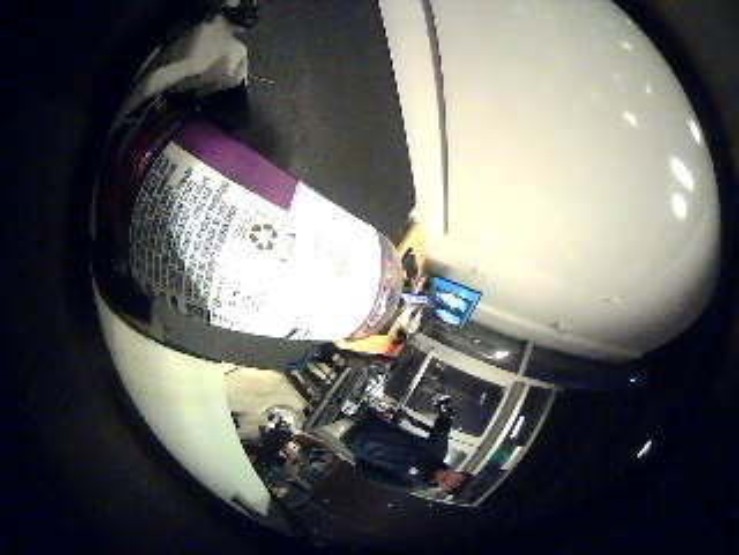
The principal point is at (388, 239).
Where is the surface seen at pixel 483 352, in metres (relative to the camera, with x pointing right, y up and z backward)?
(1.577, -2.382, -2.857)

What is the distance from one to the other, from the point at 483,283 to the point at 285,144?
1.437 meters

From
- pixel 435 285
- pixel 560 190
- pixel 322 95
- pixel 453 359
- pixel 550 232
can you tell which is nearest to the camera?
pixel 322 95

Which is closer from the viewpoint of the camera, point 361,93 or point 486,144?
point 361,93

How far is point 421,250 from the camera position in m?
1.226

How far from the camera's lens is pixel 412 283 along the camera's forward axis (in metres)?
1.082

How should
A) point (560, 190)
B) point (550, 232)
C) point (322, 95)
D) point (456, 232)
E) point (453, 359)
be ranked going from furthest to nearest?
point (453, 359) > point (456, 232) > point (550, 232) > point (560, 190) > point (322, 95)

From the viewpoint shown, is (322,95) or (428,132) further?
(428,132)

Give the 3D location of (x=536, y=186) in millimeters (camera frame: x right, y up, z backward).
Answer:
(518, 179, -572)

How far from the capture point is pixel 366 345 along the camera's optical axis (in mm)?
842

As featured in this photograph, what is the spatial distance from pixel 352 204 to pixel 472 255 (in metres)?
0.870

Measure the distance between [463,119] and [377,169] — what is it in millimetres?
353

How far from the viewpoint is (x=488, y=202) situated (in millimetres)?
752

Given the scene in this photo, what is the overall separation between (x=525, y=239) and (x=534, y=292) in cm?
61.2

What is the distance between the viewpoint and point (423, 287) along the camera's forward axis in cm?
141.4

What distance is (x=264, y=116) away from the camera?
0.784ft

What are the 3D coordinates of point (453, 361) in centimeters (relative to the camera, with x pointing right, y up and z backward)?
(67.4, -175.5, -198.8)

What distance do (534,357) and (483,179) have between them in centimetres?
382.4

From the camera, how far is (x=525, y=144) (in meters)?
0.488

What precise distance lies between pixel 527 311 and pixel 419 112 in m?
1.758

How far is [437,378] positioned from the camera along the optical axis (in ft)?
10.283

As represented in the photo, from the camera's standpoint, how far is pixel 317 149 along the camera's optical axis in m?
0.367
